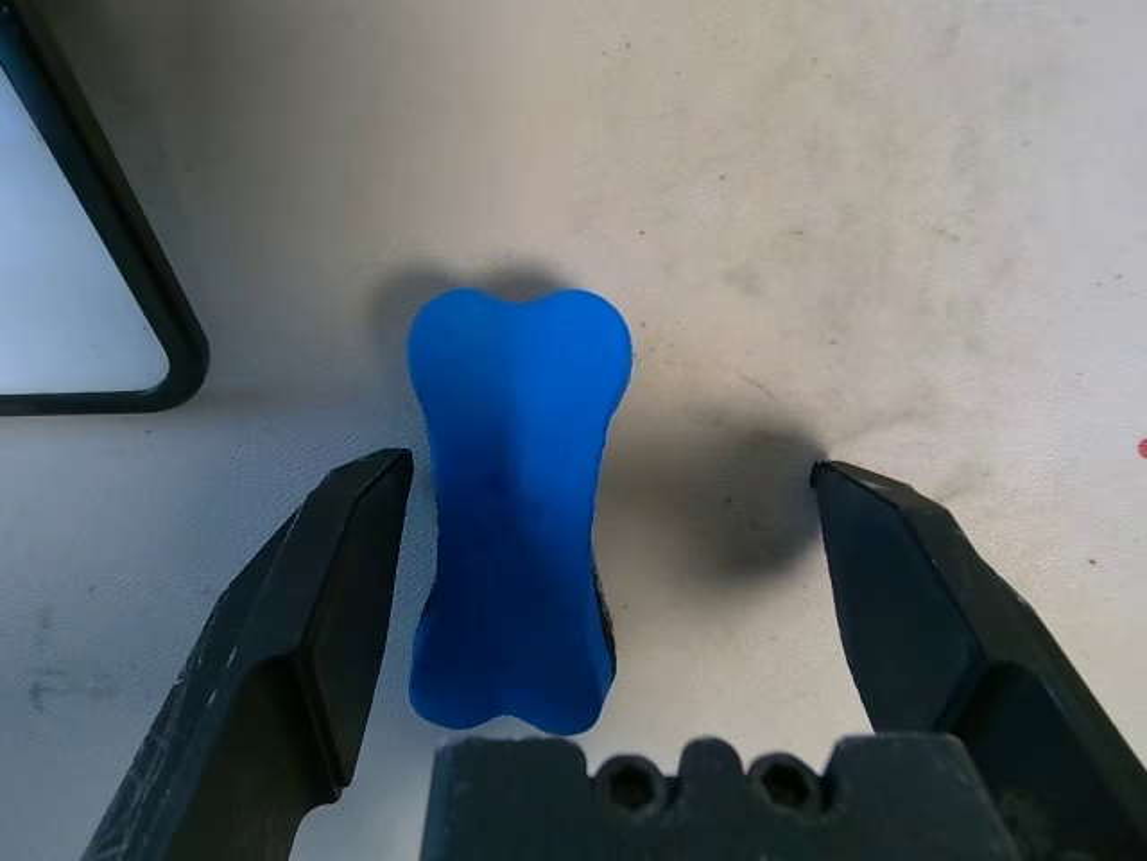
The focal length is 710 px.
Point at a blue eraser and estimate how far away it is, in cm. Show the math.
Pixel: (517, 522)
Edge pixels: (519, 302), (519, 720)
Size in pixels = 720 − 302 = 418 px
Physical size ≈ 7.0 cm
Distance = focal length × physical size ÷ size in pixels = 710 × 7.0 ÷ 418 = 11.9 cm
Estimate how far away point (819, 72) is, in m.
0.120
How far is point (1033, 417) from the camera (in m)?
0.129
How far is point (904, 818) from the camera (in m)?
0.059
